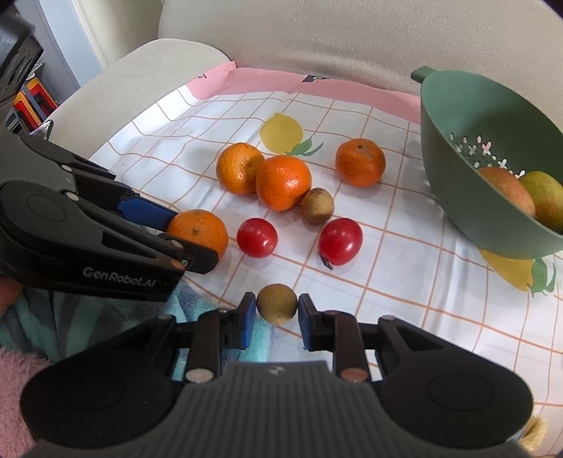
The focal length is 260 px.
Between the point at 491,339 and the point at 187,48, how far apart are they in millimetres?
649

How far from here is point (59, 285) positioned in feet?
0.208

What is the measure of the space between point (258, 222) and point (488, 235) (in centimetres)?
17.3

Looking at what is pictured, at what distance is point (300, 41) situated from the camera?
35.9 cm

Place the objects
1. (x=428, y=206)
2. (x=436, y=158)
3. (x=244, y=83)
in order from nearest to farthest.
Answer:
(x=436, y=158) → (x=428, y=206) → (x=244, y=83)

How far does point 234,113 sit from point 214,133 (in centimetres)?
4.8

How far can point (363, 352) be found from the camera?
0.066 m

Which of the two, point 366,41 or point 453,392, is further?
point 366,41

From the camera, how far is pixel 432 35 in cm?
25.3

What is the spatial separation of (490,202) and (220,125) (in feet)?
0.979

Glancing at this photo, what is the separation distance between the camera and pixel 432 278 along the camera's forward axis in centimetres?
17.2

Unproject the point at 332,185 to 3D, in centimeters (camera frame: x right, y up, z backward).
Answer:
(4.7, 4.7, -23.0)

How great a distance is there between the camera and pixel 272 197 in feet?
0.665

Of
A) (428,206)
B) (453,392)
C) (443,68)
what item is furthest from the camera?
(443,68)

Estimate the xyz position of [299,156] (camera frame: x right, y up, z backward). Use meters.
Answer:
(0.020, 0.081, -0.254)

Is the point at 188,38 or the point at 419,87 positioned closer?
the point at 419,87

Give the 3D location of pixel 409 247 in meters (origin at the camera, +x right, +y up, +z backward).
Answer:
(0.101, -0.007, -0.188)

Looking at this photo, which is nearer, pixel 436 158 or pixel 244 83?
pixel 436 158

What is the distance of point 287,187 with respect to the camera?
197 millimetres

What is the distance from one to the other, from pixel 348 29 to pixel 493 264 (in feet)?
1.270

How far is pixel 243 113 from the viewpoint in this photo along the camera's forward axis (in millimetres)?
308

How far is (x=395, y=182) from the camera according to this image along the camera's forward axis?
22.2 centimetres

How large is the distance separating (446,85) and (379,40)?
0.192 meters
